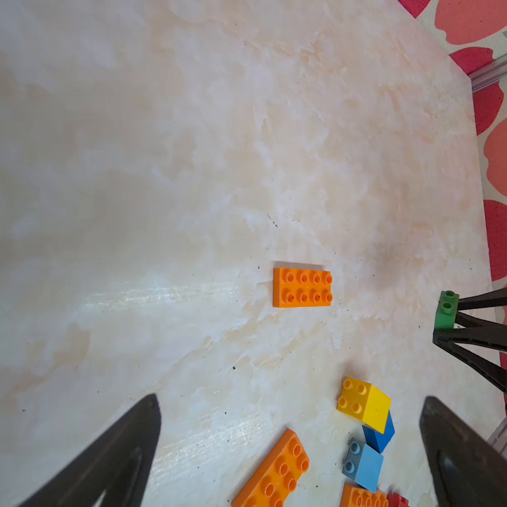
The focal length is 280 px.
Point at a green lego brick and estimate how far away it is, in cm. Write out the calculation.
Position in the image: (448, 298)
Edges: (443, 328), (450, 290)
Size in the image = √((450 - 443)² + (328 - 290)²) = 39 px
Physical size ≈ 3.4 cm
Distance from the camera = focal length · physical size / size in the image = 280 · 3.4 / 39 = 24.4 cm
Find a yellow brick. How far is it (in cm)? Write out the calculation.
Position in the image: (364, 404)
Edges: (341, 391), (387, 414)
Size in the image = √((387 - 341)² + (414 - 391)²) = 51 px
Physical size ≈ 4.8 cm
Distance from the camera = focal length · physical size / size in the image = 280 · 4.8 / 51 = 26.4 cm
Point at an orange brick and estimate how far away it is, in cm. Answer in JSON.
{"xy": [302, 287], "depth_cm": 25.7}
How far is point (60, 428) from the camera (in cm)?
15.0
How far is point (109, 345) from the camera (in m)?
0.17
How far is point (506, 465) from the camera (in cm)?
6.6
